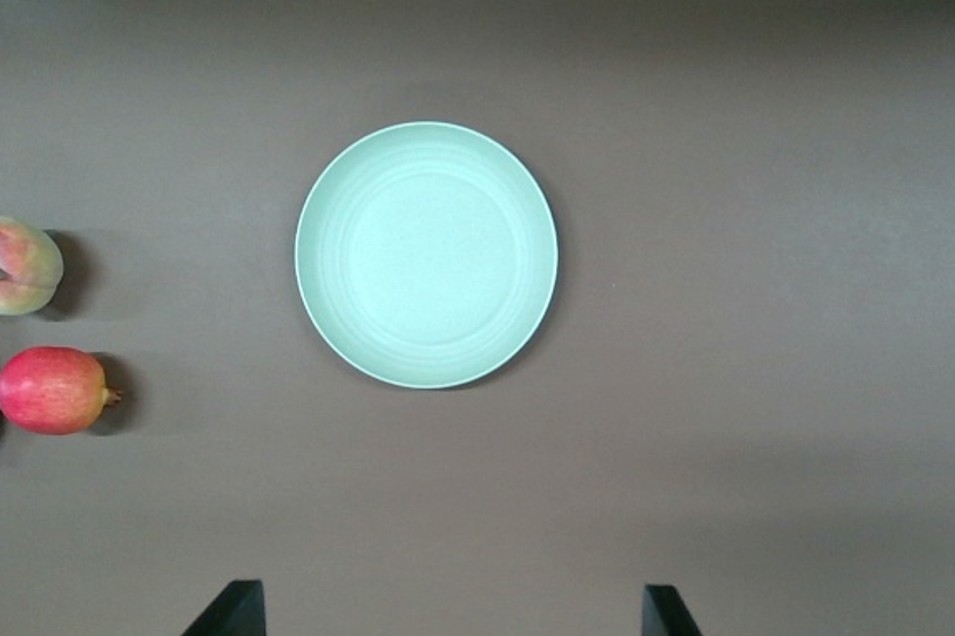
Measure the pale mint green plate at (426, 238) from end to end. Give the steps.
Physical size: about 23.0 cm
Endpoints: (426, 123), (426, 387)
Size in the image = 387 - 123 = 264 px
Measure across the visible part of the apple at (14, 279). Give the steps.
Physical size: about 8.0 cm
Endpoints: (14, 220), (14, 314)
Size in the image = 314 - 220 = 94 px
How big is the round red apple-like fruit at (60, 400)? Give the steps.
Physical size: about 8.1 cm
Endpoints: (20, 353), (85, 428)
Size in the image = sqrt((85 - 20)^2 + (428 - 353)^2) = 99 px
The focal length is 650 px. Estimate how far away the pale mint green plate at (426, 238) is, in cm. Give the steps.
Depth = focal length * physical size / size in the image = 650 * 23.0 / 264 = 56.6 cm
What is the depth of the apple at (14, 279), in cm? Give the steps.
Depth = focal length * physical size / size in the image = 650 * 8.0 / 94 = 55.3 cm
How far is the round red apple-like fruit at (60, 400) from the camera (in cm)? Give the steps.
Depth = focal length * physical size / size in the image = 650 * 8.1 / 99 = 53.2 cm
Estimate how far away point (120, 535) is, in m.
0.61
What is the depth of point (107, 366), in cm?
59.8
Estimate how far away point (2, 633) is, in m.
0.62
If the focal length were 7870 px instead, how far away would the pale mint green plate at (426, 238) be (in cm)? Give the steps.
Depth = focal length * physical size / size in the image = 7870 * 23.0 / 264 = 685.6 cm
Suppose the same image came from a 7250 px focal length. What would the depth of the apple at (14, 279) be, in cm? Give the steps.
Depth = focal length * physical size / size in the image = 7250 * 8.0 / 94 = 617.0 cm
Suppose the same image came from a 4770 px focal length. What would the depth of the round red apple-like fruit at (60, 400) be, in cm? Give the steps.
Depth = focal length * physical size / size in the image = 4770 * 8.1 / 99 = 390.3 cm
